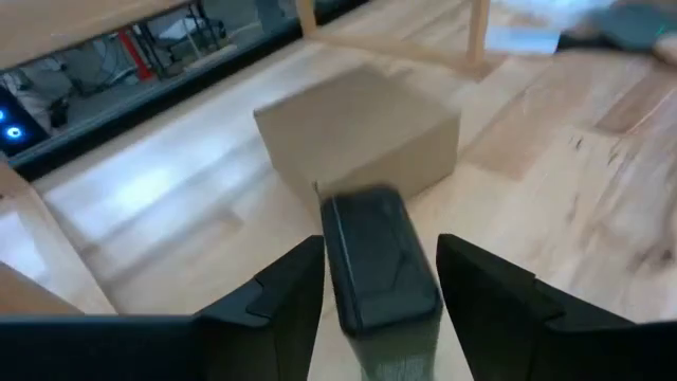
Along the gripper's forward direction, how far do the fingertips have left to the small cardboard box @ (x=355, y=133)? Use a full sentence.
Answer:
The forward distance from the fingertips along the gripper's pointing direction to the small cardboard box @ (x=355, y=133) is 12.7 centimetres.
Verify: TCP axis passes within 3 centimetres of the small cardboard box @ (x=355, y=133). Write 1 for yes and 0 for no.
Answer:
1
